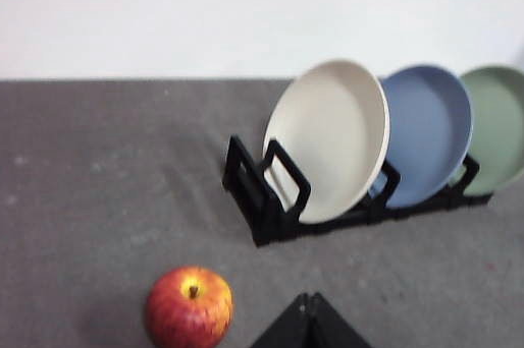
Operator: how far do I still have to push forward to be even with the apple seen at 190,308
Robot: Around 8.8 in
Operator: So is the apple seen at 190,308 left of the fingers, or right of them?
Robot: Left
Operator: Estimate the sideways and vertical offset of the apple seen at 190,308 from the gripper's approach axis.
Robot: Left 3.9 in / down 5.3 in
